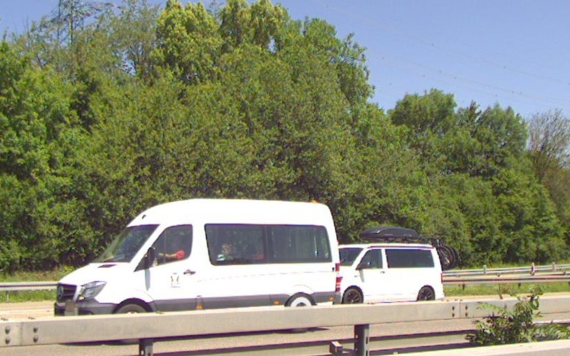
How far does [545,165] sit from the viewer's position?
7198 cm

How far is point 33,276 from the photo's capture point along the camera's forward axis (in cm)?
3077

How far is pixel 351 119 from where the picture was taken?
174 ft

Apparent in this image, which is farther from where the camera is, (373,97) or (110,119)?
(373,97)

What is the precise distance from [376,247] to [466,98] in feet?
173

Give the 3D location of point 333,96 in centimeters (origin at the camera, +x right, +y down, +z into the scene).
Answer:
(308, -507, 4652)

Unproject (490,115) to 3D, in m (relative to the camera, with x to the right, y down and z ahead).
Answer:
(18.60, -5.34, 66.49)

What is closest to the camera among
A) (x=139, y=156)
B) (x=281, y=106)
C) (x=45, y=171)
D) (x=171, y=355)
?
(x=171, y=355)

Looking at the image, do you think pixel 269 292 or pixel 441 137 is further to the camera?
pixel 441 137

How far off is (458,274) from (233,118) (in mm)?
18582

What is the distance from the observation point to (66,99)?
3962cm

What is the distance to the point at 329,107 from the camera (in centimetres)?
4517

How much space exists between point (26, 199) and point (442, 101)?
42953mm

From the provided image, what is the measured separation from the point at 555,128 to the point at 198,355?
65.0 m

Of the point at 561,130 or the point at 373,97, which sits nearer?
the point at 373,97

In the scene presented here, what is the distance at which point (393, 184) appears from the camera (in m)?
49.8

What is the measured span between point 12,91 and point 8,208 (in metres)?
5.87

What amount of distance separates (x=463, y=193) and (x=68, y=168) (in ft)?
116

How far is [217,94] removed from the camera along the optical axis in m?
38.5

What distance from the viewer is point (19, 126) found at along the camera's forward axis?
3184 cm

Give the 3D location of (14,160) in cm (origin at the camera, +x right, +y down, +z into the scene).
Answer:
(-1286, -84, 3171)

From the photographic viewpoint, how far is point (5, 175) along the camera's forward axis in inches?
1180

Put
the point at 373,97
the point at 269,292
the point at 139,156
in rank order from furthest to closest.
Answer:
the point at 373,97 > the point at 139,156 > the point at 269,292
